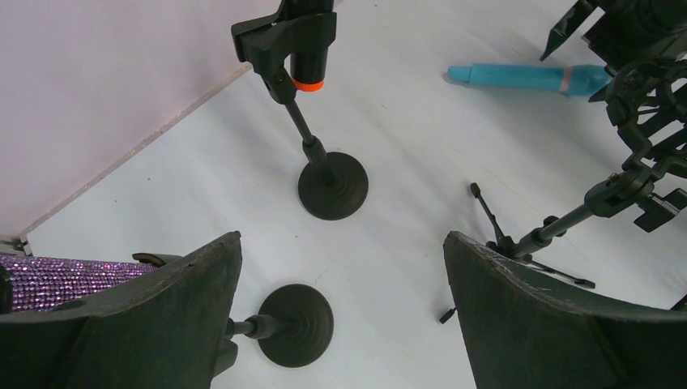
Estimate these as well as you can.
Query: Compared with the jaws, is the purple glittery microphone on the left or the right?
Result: left
